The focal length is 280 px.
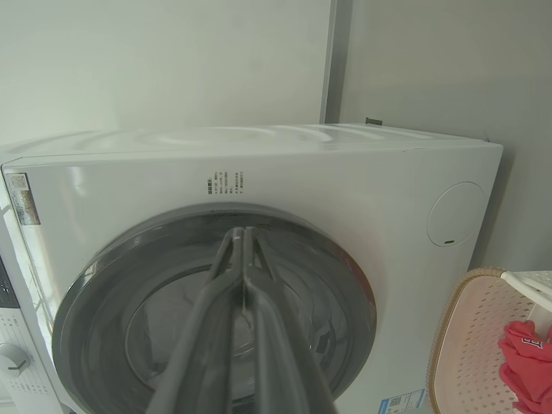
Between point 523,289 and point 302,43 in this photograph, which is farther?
point 302,43

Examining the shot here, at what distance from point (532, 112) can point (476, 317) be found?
31.4cm

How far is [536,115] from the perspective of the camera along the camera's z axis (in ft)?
1.434

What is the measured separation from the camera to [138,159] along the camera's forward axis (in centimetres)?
34.8

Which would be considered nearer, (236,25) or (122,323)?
(122,323)

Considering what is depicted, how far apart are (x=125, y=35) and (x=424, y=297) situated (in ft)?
3.257

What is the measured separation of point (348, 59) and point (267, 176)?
0.821 meters

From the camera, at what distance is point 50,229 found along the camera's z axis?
34.6 centimetres

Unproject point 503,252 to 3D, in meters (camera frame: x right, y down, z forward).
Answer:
(0.383, 0.077, 0.490)

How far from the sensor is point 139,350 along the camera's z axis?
440 mm

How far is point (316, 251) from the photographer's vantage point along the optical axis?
1.336 feet

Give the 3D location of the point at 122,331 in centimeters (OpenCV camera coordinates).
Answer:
(-23.7, 19.2, 40.7)

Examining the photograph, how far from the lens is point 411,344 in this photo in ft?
1.839

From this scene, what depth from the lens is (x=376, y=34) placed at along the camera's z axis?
2.754 feet

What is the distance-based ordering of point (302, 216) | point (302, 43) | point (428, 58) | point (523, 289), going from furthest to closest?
point (302, 43)
point (428, 58)
point (302, 216)
point (523, 289)

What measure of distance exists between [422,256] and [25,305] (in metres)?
0.652

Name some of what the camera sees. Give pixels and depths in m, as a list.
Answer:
- basket (468, 345): 0.435 m

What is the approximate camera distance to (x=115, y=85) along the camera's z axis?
834 millimetres
